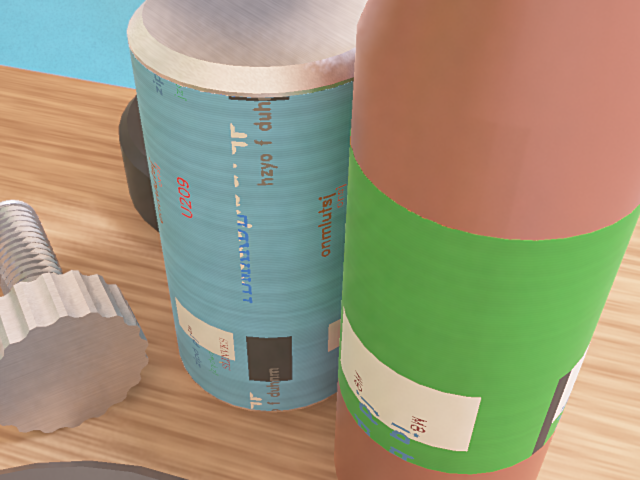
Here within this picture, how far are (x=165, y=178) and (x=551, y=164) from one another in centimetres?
10.2

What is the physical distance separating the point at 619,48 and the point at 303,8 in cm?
8.9

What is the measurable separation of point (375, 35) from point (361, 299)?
0.06m

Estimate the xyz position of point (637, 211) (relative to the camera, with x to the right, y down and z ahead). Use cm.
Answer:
(5.9, -0.5, 14.0)

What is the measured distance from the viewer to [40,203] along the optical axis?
0.32m

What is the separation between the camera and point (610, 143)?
119 millimetres

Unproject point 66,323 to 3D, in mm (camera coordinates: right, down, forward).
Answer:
(-70, 23, 207)

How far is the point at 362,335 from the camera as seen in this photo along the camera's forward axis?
0.17m

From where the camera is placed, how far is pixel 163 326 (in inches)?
10.50

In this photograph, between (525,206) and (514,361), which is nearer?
(525,206)

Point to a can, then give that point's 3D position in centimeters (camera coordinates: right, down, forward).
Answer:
(251, 186), at (-1.6, -1.3, 17.6)

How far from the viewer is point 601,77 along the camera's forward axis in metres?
0.11

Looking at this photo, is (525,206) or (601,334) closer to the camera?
(525,206)

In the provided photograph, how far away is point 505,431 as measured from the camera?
0.17m

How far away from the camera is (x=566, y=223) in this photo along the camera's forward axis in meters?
0.13

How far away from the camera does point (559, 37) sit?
0.361ft

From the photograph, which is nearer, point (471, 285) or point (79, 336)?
point (471, 285)

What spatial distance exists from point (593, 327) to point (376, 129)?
68 mm
